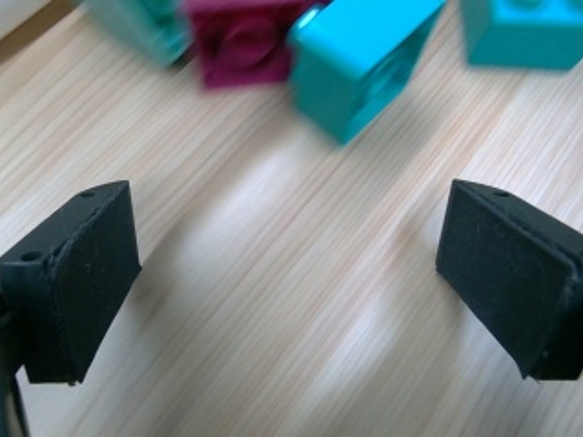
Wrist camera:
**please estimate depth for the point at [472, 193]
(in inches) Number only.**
3.3

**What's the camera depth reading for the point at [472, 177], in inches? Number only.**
4.5

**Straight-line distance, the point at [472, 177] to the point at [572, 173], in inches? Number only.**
1.1

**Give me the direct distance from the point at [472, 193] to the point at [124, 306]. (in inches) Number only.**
3.3

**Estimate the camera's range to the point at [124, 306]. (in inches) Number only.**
3.8

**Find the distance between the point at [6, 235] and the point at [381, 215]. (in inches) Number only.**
4.0

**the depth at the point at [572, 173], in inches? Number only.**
4.5

